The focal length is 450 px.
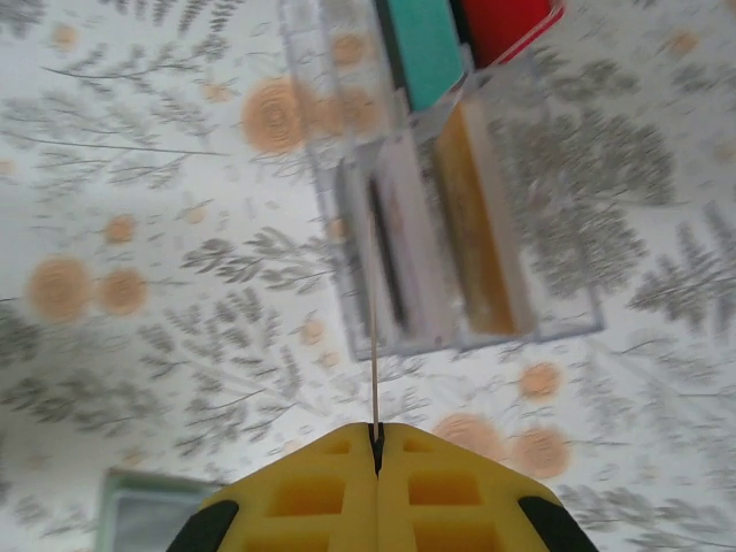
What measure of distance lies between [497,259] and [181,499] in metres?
0.220

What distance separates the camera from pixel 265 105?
27.0 cm

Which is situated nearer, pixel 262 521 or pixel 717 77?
pixel 262 521

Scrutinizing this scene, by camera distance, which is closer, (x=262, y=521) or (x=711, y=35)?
(x=262, y=521)

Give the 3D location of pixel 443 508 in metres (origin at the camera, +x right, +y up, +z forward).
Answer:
(0.010, -0.031, 0.060)

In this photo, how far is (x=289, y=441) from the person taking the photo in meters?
0.256

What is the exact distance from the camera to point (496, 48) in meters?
0.170

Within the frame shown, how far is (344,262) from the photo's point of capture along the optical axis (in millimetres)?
259

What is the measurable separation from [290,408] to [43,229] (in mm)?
192

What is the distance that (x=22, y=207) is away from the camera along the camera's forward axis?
11.04 inches

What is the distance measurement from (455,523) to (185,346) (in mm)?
240

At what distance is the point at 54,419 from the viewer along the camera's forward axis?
0.884 ft

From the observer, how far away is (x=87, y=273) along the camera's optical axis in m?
0.274

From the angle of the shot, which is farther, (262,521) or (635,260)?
(635,260)

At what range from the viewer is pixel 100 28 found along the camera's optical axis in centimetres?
28.3

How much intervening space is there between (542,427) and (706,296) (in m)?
0.114

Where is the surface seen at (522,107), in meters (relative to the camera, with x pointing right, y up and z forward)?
(0.087, 0.096, 0.256)
